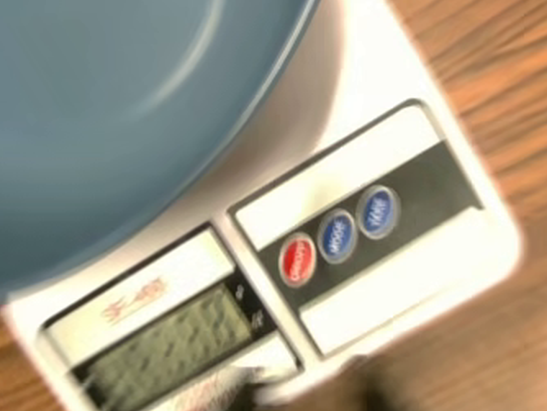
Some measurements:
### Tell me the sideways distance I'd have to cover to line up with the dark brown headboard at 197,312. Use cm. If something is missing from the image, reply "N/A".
N/A

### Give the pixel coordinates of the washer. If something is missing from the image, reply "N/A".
N/A

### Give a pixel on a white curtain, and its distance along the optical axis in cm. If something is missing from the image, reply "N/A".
N/A

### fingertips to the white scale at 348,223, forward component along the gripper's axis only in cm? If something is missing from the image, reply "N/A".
about 7.3 cm

